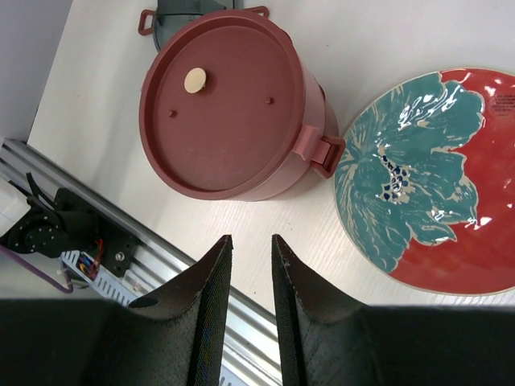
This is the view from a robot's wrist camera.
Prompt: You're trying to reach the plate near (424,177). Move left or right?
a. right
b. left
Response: a

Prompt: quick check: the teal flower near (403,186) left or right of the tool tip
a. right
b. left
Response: a

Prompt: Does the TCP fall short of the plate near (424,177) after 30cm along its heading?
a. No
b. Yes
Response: a

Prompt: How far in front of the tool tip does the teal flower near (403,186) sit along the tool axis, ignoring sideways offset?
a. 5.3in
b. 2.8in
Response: a

